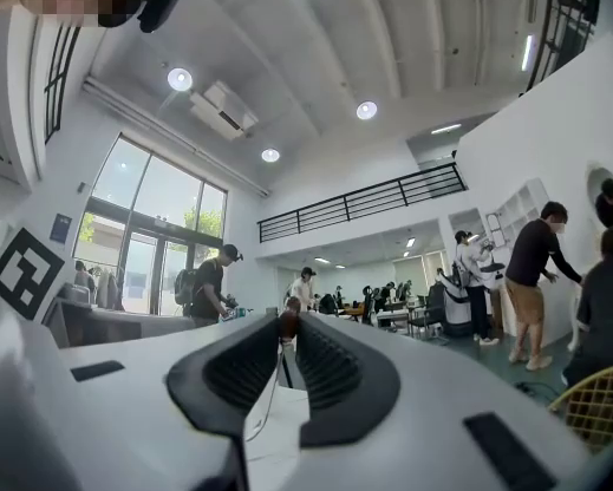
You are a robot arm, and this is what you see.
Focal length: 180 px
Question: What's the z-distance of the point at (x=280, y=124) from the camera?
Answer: 4.48 m.

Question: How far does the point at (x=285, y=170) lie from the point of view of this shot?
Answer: 5.85 m.

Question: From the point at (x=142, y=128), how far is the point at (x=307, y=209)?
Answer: 4.90 m.

